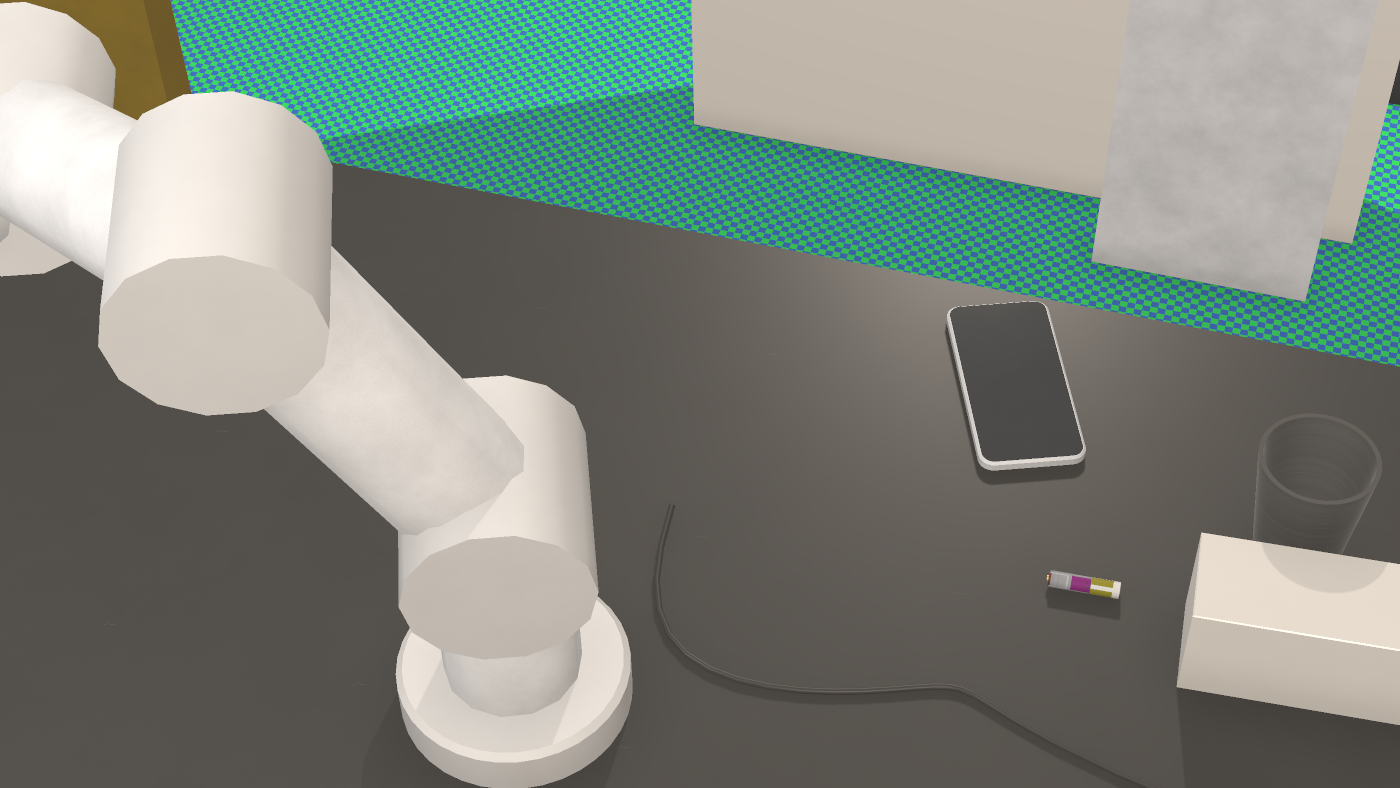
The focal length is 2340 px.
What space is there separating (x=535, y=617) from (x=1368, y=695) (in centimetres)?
49.2

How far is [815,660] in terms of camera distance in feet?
4.629

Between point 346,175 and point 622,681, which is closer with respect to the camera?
point 622,681

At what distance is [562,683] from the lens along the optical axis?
1345 mm

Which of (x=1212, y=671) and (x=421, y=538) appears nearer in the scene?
(x=421, y=538)

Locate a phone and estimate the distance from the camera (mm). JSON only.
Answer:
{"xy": [1015, 386], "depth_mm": 1551}

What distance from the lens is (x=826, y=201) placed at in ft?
9.683

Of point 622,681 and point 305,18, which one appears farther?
point 305,18

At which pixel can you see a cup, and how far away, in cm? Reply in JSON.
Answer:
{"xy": [1316, 473], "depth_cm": 143.8}

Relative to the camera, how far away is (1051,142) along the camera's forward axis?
2.901m

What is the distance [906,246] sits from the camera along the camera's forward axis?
2893mm

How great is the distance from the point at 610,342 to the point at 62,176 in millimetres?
505

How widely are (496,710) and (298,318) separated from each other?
351mm

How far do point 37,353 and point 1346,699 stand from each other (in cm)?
88.7

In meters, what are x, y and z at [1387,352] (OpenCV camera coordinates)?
(0.811, -0.049, 2.757)

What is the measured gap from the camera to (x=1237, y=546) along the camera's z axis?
137.6cm

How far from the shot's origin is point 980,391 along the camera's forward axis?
1.548 m

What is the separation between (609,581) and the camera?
145.5cm

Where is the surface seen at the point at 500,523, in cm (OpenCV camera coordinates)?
(-10.3, 6.7, 120.6)
